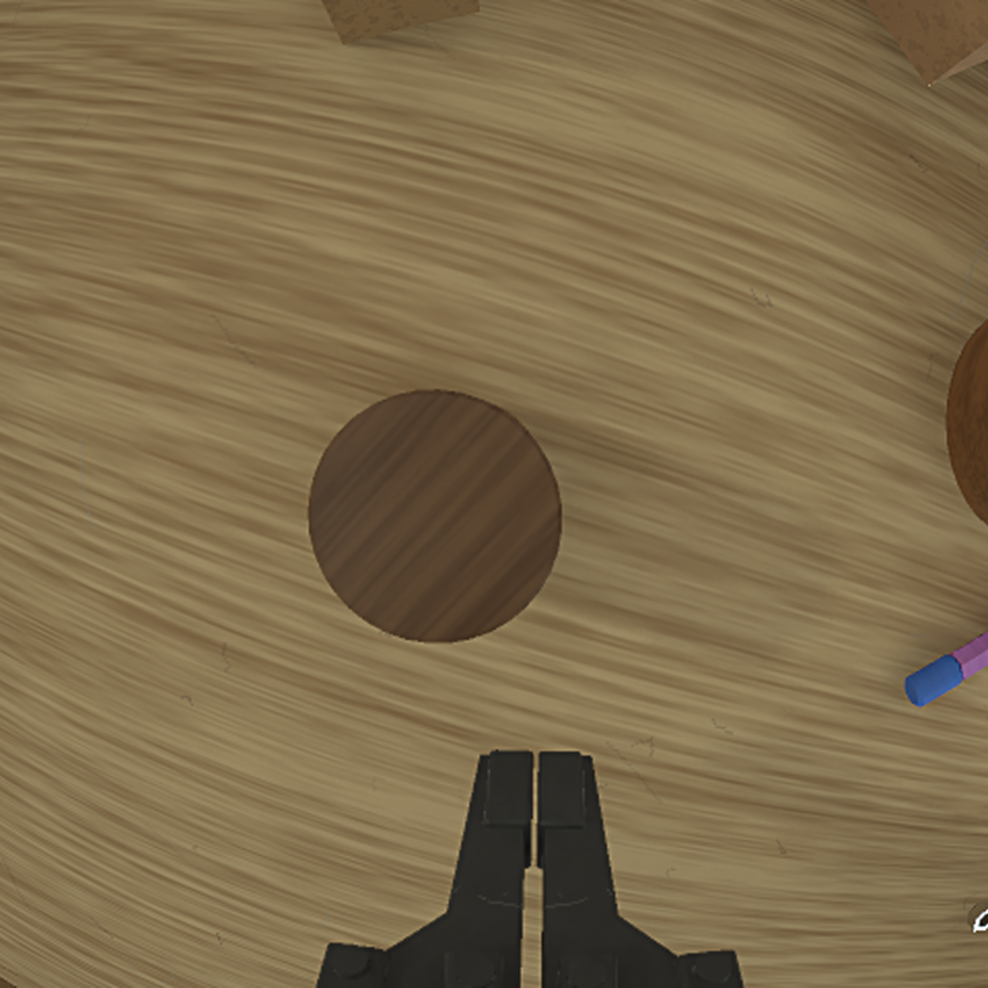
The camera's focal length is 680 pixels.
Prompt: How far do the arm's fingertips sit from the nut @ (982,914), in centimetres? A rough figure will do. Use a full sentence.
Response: The distance from the fingertips to the nut @ (982,914) is 18 centimetres.

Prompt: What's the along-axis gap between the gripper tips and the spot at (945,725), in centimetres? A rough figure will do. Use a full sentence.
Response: In the pointing direction, the distance still to close between the jaws and the spot at (945,725) is 4 centimetres.

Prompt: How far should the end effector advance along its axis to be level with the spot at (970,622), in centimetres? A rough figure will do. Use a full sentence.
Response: Moving straight along its axis, the tool tip reaches the level of the spot at (970,622) after 5 centimetres.

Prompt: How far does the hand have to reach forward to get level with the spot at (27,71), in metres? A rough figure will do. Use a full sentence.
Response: The along-axis distance from the fingertips to the spot at (27,71) works out to 0.08 metres.

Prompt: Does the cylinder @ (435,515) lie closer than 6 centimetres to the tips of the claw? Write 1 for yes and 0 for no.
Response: 1

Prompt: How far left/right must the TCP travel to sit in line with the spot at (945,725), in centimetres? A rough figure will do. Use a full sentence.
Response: The lateral shift required before the jaws line up with the spot at (945,725) is 11 centimetres to the right.

